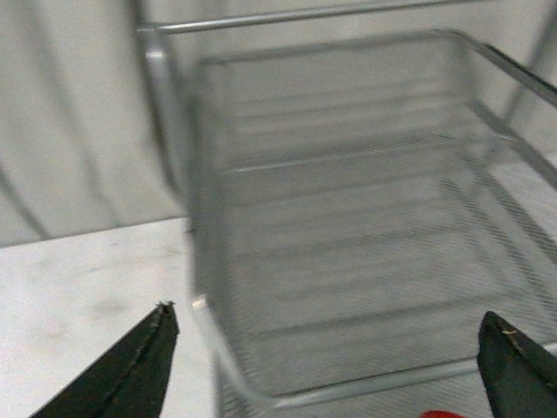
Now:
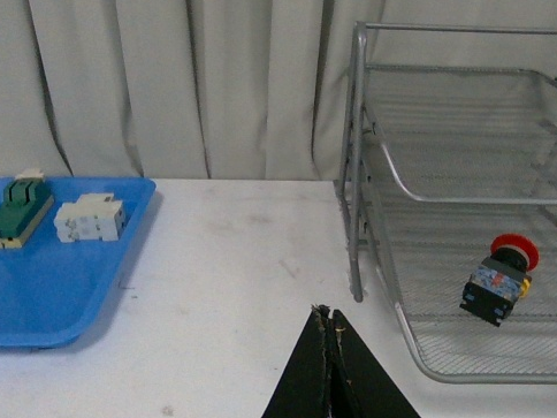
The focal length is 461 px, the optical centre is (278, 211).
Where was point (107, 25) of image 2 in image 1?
out of view
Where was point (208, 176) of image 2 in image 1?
[41, 236]
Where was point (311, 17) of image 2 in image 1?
[105, 6]
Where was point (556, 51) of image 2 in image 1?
[485, 1]
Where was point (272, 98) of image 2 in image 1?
[87, 131]
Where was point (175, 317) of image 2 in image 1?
out of view
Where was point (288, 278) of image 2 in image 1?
out of view
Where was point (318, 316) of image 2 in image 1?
on the gripper
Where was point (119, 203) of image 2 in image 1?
out of view
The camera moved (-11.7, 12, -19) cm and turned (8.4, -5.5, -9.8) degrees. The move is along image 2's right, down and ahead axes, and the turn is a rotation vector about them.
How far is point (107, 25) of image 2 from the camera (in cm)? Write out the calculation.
Same point in image 1: out of view, so can't triangulate
Depth: about 59.6 cm
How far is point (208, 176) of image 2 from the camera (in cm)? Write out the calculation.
Same point in image 1: (41, 236)
Lens distortion: small
With the camera's turn undone = (41, 236) rotated by (-8.4, 5.5, 9.8) degrees = (85, 266)
Shift in x = 85 - 208 = -123 px
Pixels from centre = 85 - 278 = -193 px
Depth = (focal length * move right - pixels from centre * move ahead) / shift = (461 * (-11.7) - (-193) * (-19)) / (-123) = (-5393.7 - 3667) / (-123) = -9060.7 / (-123) = 73.7 cm
